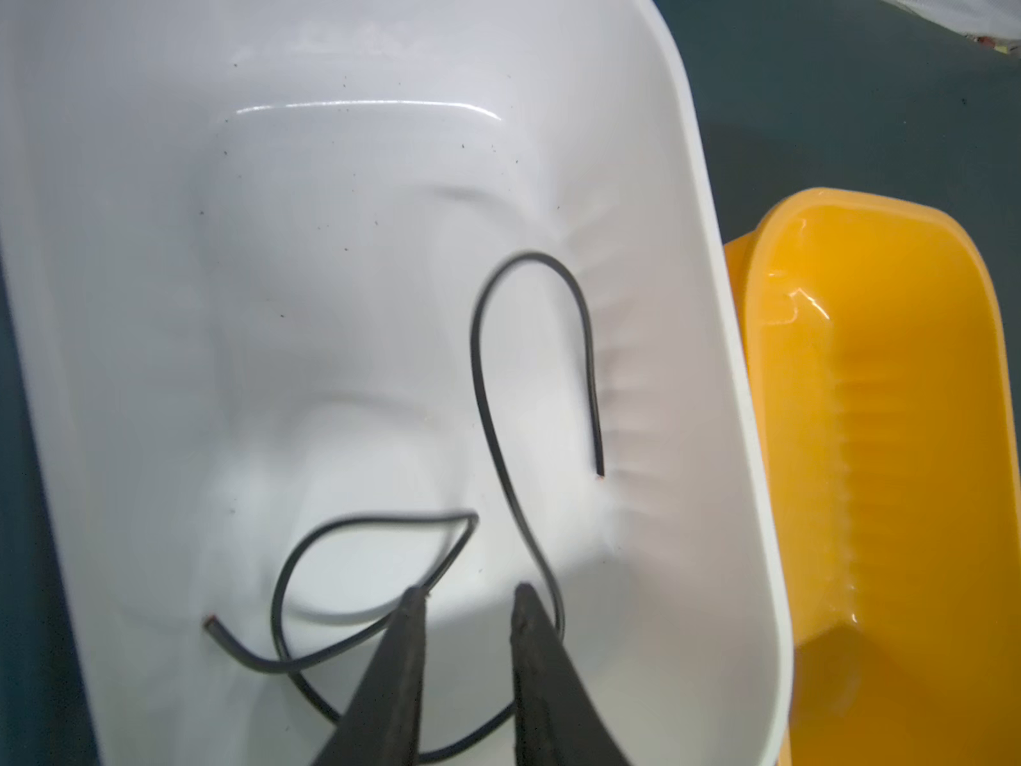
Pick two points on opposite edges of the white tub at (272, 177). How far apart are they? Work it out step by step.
Actual size ≈ 16.7 cm
Edges: (27, 384), (746, 384)
Apparent size = 746 - 27 = 719 px
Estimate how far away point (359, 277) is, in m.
0.154
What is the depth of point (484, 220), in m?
0.171
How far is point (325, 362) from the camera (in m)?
0.148
